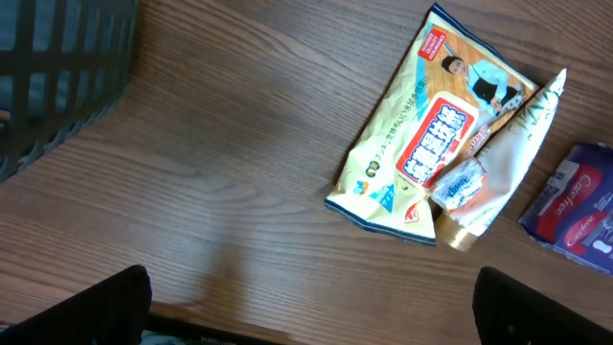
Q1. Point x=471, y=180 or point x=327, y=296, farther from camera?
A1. point x=327, y=296

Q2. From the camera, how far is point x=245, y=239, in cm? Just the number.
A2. 36.9

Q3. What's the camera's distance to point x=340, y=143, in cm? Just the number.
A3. 34.3

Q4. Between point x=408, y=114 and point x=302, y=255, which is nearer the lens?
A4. point x=408, y=114

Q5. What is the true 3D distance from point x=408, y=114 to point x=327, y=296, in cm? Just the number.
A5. 25.3

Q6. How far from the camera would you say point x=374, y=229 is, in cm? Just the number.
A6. 35.8

